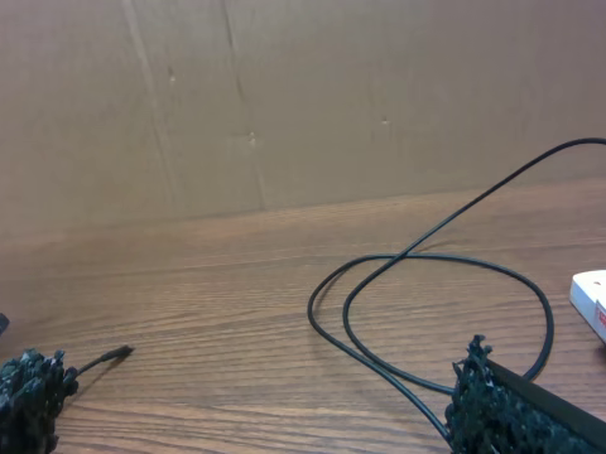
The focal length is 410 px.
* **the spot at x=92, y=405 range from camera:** 33.3 cm.
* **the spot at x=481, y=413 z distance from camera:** 8.9 cm.
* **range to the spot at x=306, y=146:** 60.3 cm.
